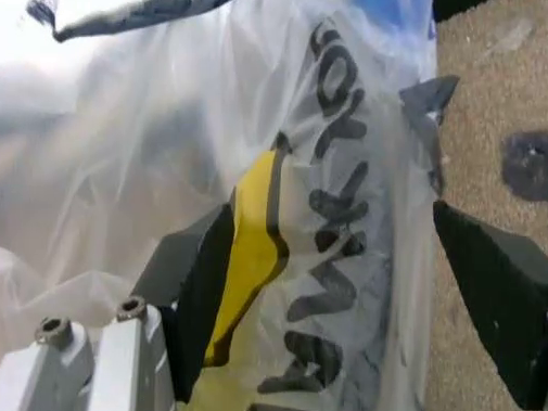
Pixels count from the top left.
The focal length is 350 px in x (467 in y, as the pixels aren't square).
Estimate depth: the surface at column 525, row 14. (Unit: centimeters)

About 39.6 centimeters.

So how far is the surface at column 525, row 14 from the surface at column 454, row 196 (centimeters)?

About 19.6 centimeters.

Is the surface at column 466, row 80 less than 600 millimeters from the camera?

Yes.

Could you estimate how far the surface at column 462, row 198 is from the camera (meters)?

About 0.355 meters.

